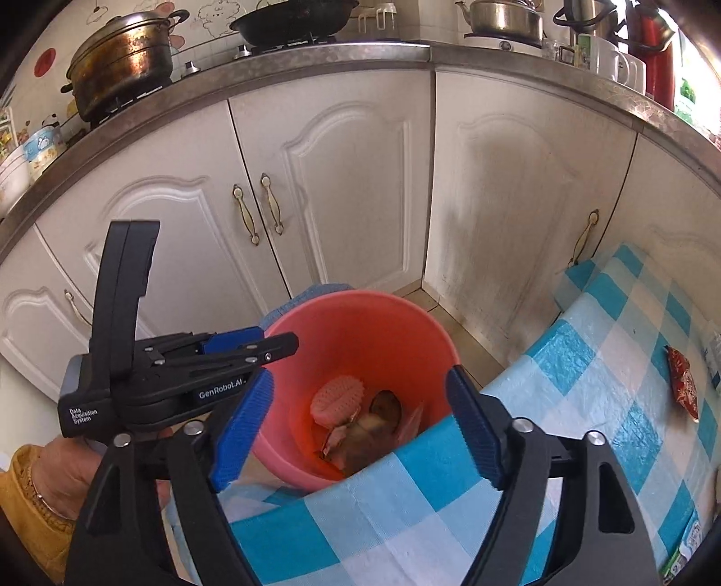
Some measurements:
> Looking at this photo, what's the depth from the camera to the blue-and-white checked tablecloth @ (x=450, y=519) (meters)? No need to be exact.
0.11 m
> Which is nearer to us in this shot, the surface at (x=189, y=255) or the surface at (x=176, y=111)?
the surface at (x=176, y=111)
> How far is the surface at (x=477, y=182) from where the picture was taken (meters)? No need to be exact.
0.51 m
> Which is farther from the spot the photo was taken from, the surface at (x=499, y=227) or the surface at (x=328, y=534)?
the surface at (x=499, y=227)
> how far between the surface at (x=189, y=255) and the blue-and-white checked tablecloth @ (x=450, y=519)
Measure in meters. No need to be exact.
0.53 m
